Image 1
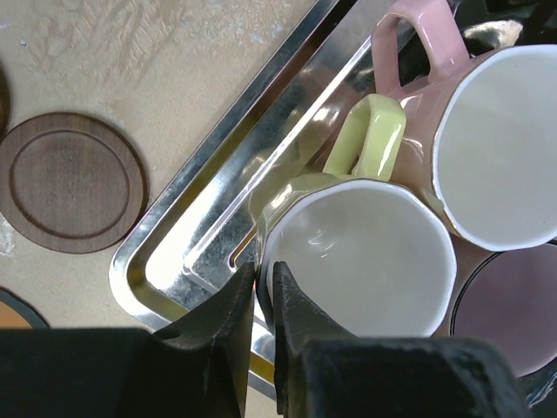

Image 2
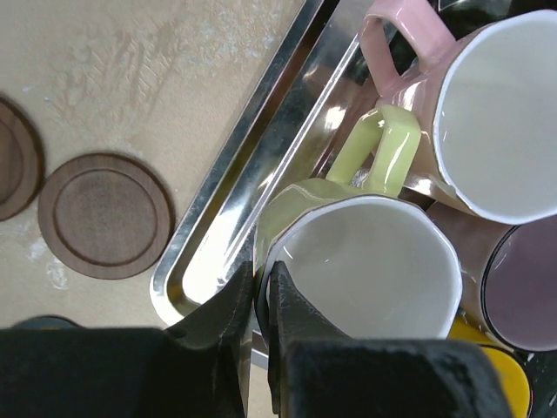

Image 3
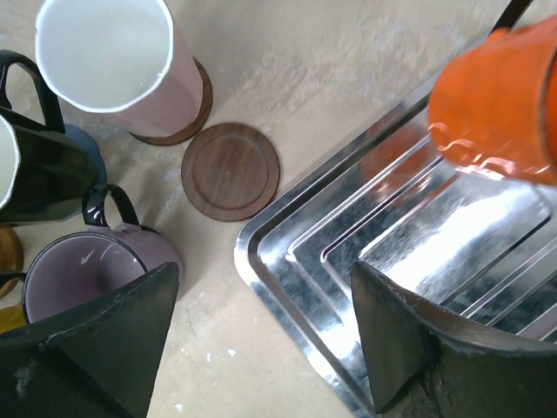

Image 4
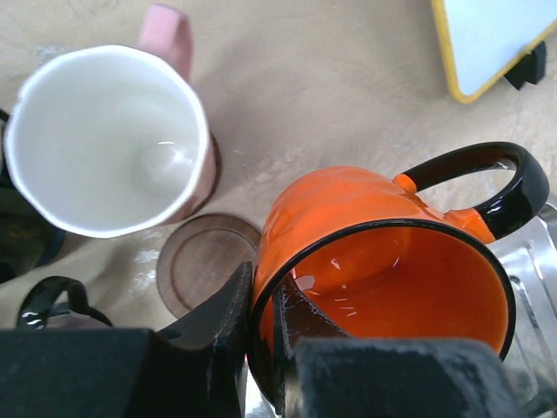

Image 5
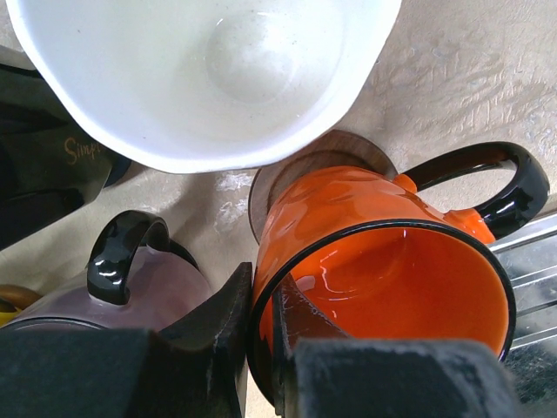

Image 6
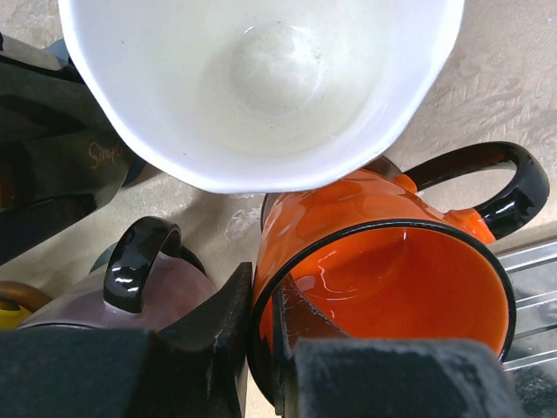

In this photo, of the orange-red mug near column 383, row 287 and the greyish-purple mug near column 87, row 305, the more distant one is the orange-red mug.
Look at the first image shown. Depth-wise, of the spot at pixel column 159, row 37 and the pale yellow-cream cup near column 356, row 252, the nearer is the pale yellow-cream cup near column 356, row 252.
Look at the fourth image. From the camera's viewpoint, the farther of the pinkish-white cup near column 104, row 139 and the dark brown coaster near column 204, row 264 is the dark brown coaster.
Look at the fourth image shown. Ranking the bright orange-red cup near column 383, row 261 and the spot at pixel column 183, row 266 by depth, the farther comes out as the spot at pixel column 183, row 266.
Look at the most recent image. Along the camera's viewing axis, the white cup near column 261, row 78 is 18.2 cm out.
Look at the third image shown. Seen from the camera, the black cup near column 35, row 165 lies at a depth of 21.3 cm.
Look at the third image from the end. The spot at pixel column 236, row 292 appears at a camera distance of 10.4 cm.
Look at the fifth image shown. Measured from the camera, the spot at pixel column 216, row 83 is 18.4 cm away.
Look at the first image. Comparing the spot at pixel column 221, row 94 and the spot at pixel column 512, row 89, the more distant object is the spot at pixel column 221, row 94.
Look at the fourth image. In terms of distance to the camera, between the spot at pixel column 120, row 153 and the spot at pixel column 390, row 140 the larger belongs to the spot at pixel column 390, row 140.
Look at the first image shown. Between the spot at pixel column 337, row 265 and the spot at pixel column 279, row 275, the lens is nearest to the spot at pixel column 279, row 275.
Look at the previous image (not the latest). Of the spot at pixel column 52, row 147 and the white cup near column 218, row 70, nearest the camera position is the spot at pixel column 52, row 147.
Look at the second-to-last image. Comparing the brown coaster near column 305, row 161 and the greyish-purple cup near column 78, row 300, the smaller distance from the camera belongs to the greyish-purple cup.
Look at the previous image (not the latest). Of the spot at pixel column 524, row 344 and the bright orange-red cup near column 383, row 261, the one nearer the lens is the bright orange-red cup near column 383, row 261.
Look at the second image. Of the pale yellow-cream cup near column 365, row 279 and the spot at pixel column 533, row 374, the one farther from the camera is the spot at pixel column 533, row 374.
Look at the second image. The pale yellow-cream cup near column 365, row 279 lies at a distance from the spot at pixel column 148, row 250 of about 15.5 cm.
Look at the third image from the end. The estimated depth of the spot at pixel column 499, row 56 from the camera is 26.0 cm.
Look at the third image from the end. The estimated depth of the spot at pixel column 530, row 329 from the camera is 29.9 cm.
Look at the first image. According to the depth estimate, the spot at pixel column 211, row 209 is 23.5 cm from the camera.
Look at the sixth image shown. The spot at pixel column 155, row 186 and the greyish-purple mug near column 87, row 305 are 8.5 cm apart.
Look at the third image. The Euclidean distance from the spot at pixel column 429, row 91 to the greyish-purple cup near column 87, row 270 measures 33.8 cm.
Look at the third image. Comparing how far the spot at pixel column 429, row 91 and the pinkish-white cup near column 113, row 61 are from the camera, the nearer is the pinkish-white cup near column 113, row 61.
